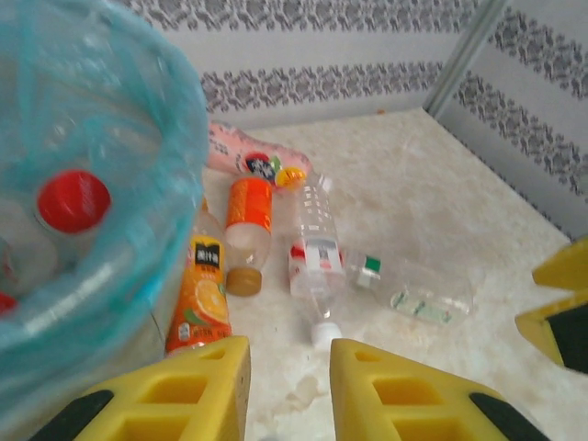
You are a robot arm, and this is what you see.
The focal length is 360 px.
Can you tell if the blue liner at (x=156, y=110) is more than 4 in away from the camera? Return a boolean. True
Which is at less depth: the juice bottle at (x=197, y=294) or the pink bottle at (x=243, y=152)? juice bottle
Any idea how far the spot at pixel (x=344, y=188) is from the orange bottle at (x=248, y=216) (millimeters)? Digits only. 220
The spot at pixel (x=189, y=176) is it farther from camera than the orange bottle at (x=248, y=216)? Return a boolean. False
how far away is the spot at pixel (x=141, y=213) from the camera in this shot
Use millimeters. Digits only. 125
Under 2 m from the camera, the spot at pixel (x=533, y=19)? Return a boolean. True
